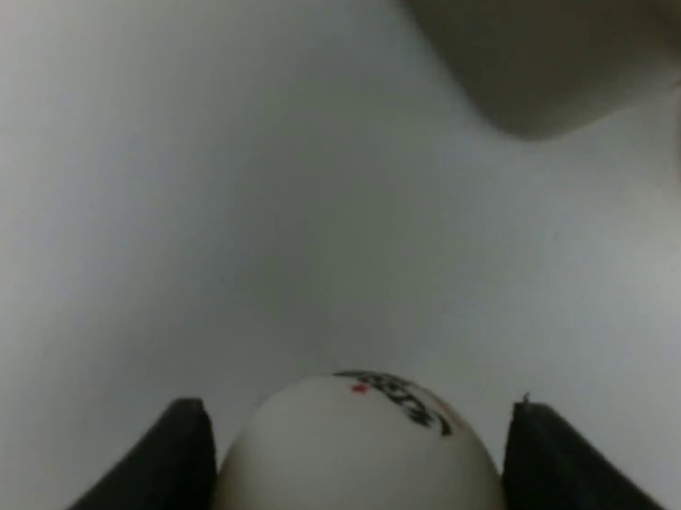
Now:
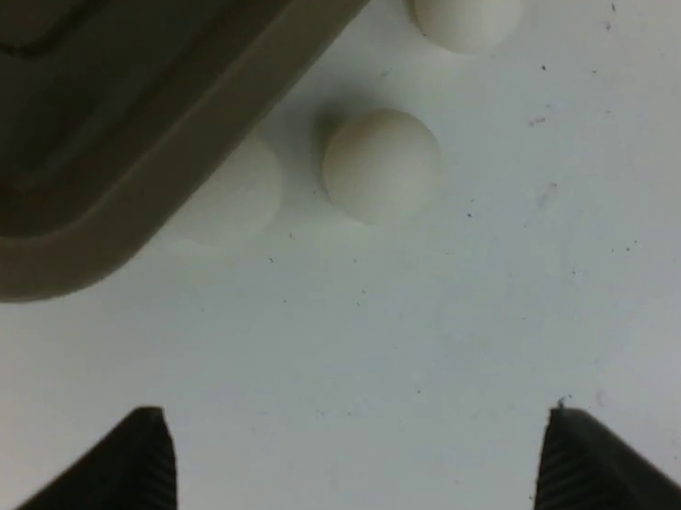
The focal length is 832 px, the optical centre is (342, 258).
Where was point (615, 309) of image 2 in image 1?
out of view
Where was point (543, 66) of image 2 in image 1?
out of view
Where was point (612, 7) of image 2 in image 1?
out of view
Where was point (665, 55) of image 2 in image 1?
out of view
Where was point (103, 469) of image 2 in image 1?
on the gripper
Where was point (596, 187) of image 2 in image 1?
out of view
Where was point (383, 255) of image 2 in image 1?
out of view
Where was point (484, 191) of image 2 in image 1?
out of view
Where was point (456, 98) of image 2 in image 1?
out of view
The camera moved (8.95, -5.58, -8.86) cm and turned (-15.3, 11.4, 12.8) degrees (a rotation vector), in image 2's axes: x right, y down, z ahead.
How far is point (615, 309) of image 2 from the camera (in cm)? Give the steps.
Match in image 1: out of view, so can't triangulate
Depth: about 33.2 cm
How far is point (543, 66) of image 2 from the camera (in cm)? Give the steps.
Match in image 1: out of view, so can't triangulate
Depth: about 33.9 cm
